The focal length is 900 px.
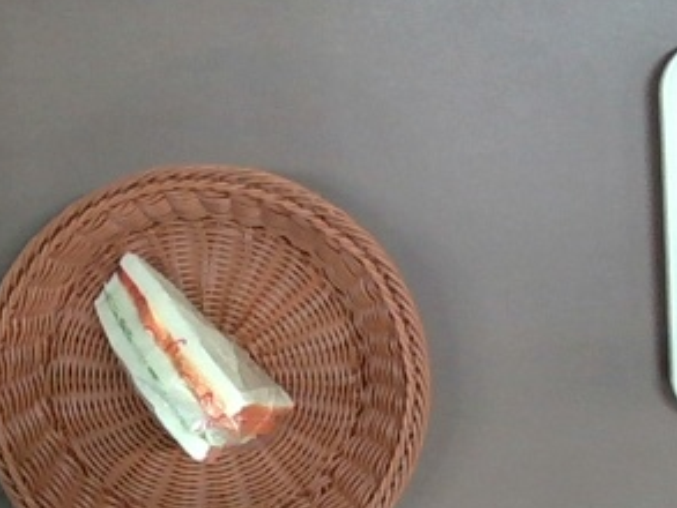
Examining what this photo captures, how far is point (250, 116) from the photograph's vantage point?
1.995 ft

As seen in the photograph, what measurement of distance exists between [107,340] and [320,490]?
18.0 centimetres

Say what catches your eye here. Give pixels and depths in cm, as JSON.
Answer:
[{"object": "basket", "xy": [54, 472], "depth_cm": 59.4}, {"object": "sandwich", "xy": [183, 356], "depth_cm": 52.3}]

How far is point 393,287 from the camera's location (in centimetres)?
57.8

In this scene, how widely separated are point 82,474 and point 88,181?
0.672ft

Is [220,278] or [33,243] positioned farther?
[220,278]

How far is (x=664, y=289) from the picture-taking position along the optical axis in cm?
65.5

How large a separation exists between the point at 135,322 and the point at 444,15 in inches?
11.42

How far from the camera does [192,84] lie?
601 millimetres

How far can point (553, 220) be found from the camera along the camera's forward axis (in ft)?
2.101

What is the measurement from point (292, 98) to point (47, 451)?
0.294 m

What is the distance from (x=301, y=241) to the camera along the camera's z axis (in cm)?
59.6

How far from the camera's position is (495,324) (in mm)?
645

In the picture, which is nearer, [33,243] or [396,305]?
[33,243]

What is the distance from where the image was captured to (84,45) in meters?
0.590

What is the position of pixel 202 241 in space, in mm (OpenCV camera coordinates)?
(-93, -8, 599)

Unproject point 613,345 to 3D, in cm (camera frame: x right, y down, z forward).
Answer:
(19.3, 6.5, 65.6)
